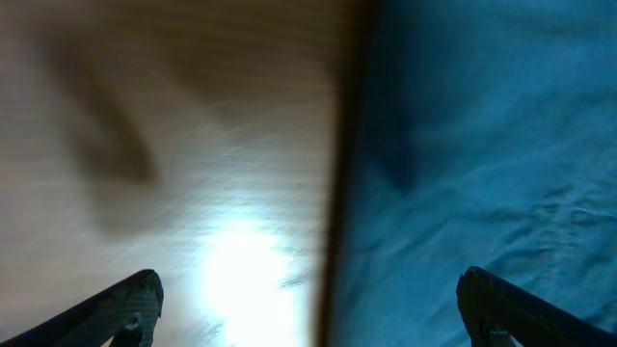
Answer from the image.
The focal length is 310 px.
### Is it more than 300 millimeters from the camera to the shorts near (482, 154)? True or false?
False

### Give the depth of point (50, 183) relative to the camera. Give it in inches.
4.4 inches from the camera.

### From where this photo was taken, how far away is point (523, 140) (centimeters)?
Maybe 17.5 centimeters.

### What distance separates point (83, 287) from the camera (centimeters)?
12.6 centimeters or so.

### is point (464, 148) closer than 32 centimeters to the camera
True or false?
True

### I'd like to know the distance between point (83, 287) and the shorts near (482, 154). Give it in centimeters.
Roughly 19.9 centimeters in a straight line.

